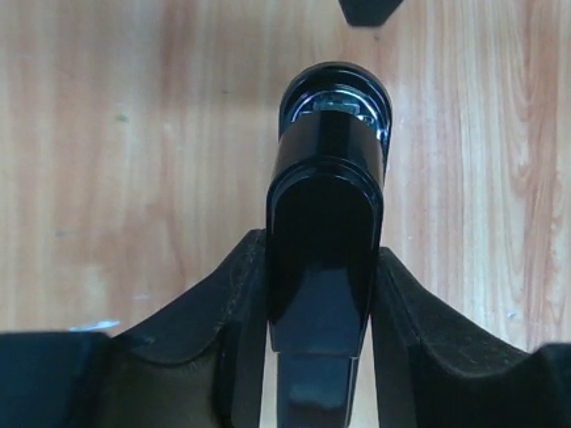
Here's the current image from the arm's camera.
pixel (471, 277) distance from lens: 26 centimetres.
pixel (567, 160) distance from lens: 25 centimetres.
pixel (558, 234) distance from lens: 26 centimetres.
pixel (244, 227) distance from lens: 27 centimetres.
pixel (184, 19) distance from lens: 26 centimetres.
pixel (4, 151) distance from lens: 27 centimetres.
